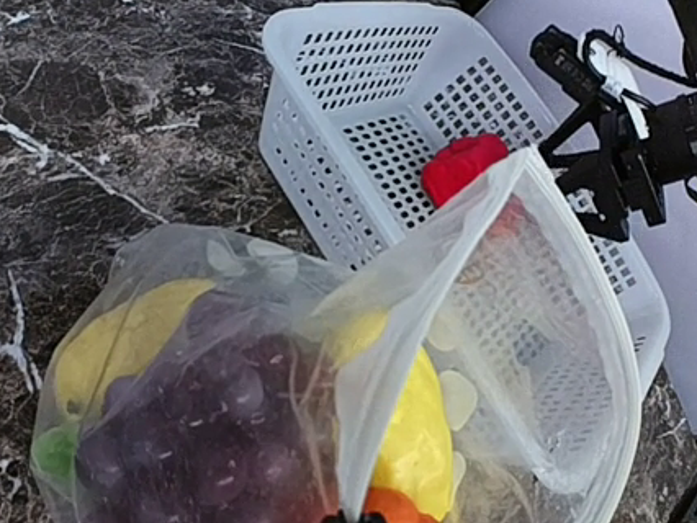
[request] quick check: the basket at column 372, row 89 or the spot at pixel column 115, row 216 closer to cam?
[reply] spot at pixel column 115, row 216
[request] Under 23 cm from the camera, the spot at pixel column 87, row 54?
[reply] Nope.
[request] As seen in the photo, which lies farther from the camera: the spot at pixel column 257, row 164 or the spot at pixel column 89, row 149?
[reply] spot at pixel column 257, row 164
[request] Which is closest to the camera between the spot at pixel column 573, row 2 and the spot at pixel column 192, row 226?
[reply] spot at pixel column 192, row 226
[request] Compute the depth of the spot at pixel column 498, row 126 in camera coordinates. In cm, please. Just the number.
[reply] 50.0
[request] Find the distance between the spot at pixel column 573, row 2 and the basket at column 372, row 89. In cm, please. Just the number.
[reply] 41.9
